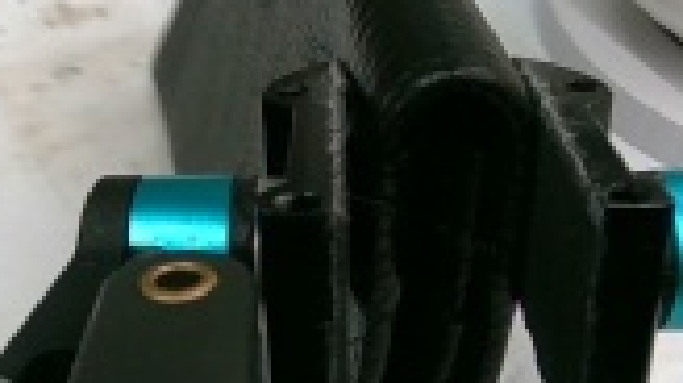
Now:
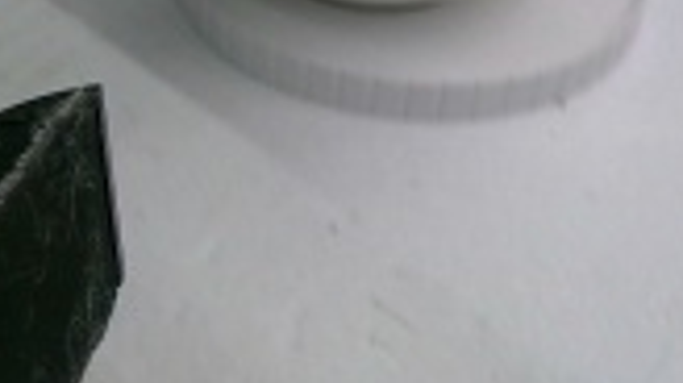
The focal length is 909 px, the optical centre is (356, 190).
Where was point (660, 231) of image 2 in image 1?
out of view
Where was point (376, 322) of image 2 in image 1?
out of view
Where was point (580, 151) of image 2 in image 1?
out of view
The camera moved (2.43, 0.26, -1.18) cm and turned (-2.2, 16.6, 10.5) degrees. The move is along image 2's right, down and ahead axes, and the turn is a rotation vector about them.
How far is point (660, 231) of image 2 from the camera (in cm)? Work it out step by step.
Match in image 1: out of view, so can't triangulate
Depth by eye: about 24.5 cm
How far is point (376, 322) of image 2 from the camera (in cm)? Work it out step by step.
Match in image 1: out of view, so can't triangulate
Depth by eye: about 21.9 cm
